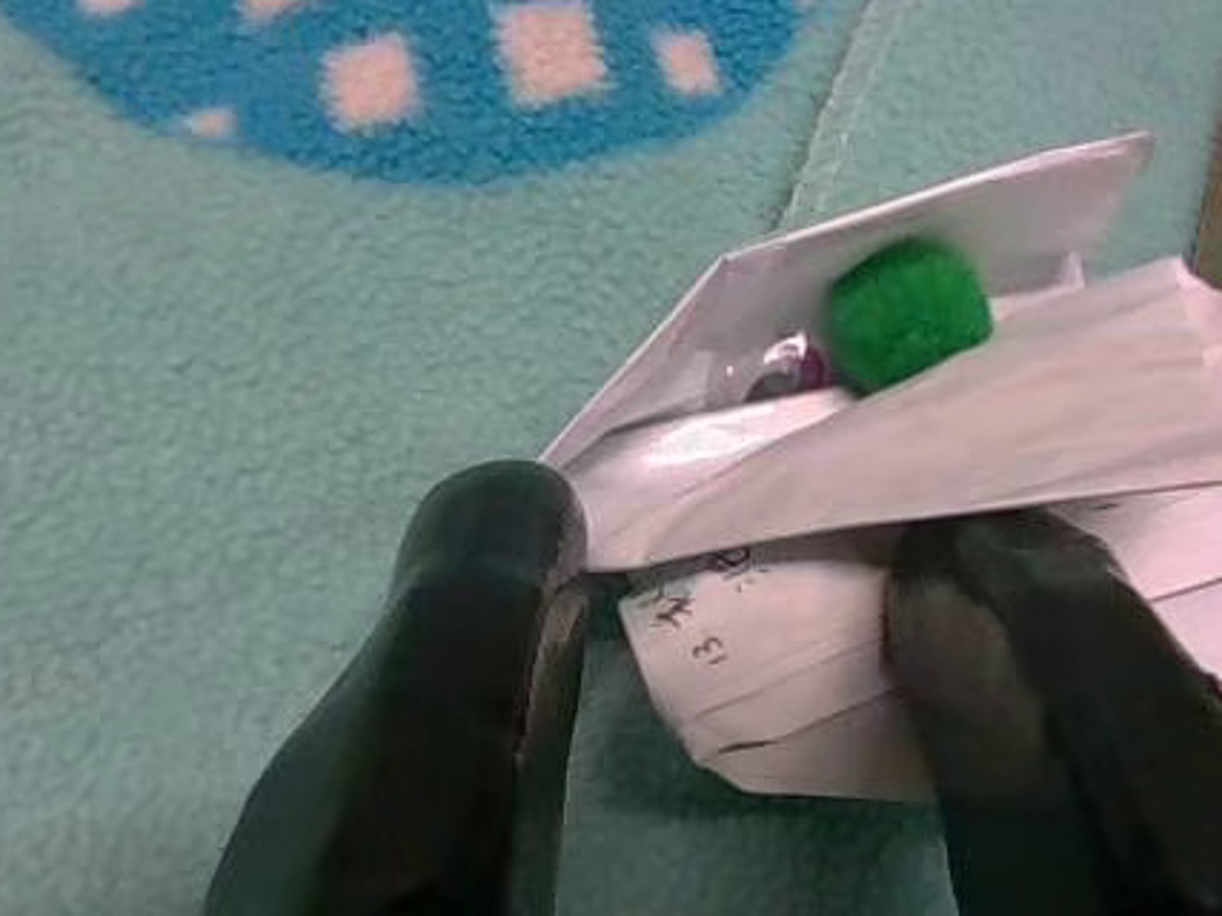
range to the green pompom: 11cm.
